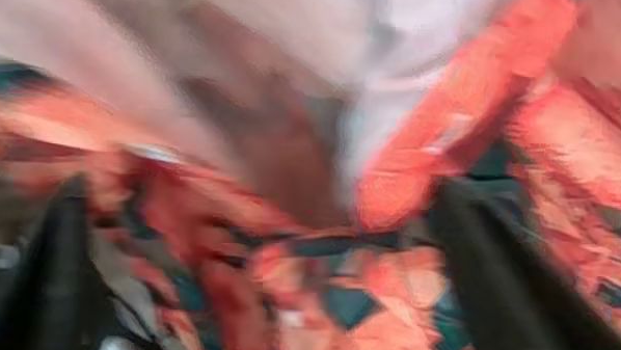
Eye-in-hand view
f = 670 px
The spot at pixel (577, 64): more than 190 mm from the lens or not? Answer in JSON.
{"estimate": true}
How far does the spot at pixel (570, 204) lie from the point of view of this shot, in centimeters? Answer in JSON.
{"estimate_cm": 30.1}
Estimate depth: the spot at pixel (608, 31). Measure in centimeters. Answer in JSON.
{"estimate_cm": 29.0}
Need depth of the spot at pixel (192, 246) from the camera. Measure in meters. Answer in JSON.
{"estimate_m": 0.481}
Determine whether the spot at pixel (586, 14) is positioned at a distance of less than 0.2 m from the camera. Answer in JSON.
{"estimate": false}
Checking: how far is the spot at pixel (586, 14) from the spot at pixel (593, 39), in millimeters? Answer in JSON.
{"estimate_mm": 11}
